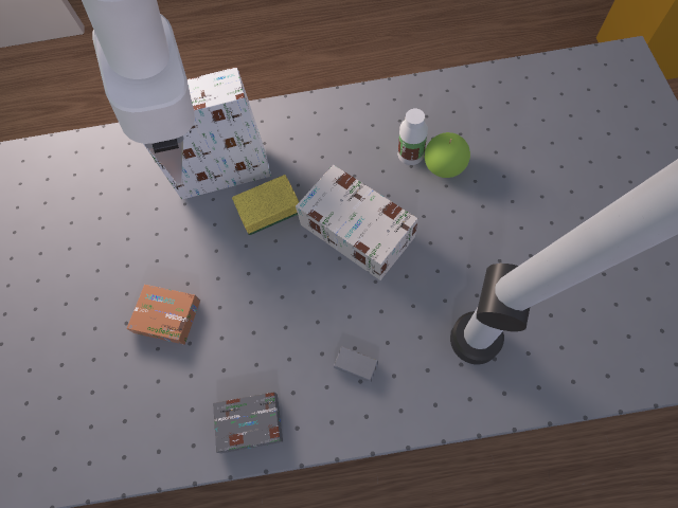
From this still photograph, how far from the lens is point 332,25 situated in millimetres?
1918

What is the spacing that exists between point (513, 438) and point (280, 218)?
2.912 feet

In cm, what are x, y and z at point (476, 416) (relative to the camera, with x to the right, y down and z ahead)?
(19.0, 22.6, 71.1)

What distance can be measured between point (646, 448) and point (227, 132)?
1257 mm

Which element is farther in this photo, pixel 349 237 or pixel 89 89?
pixel 89 89

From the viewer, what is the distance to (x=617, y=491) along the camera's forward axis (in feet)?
4.08

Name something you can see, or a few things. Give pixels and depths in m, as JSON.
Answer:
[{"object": "bottle", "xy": [412, 138], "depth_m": 0.814}, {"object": "sponge", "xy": [266, 204], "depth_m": 0.830}, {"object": "box", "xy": [357, 221], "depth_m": 0.769}]

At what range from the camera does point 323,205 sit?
78.4 centimetres

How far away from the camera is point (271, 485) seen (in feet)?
4.26

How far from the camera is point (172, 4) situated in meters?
2.02

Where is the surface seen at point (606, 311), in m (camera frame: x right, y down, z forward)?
(0.396, 0.085, 0.758)

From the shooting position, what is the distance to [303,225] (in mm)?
841

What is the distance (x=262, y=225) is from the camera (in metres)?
0.84

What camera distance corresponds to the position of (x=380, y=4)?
1.95 meters

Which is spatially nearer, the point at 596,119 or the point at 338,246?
the point at 338,246

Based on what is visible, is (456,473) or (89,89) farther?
(89,89)

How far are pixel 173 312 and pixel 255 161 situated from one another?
275 millimetres

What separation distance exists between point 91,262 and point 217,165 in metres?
0.27
